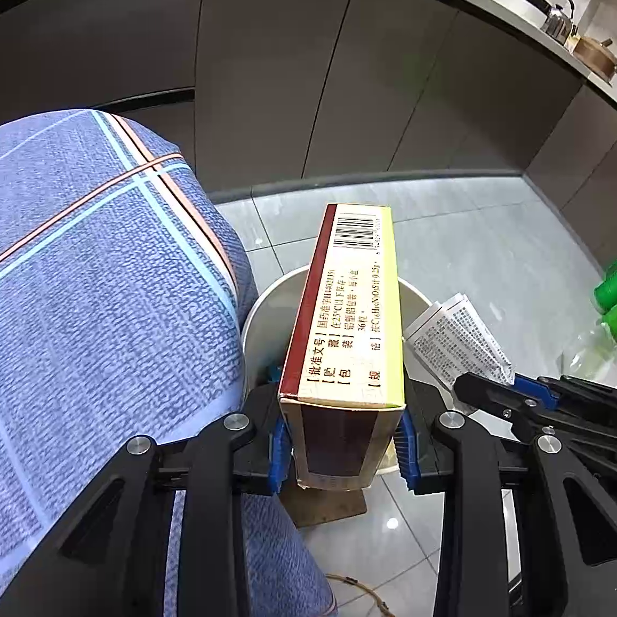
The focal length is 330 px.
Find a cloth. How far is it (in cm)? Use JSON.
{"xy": [102, 334], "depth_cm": 12.2}
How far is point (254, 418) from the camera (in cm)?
8.0
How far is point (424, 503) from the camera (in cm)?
60.5
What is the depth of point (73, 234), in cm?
14.5
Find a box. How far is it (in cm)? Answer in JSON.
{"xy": [342, 403], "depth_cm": 7.2}
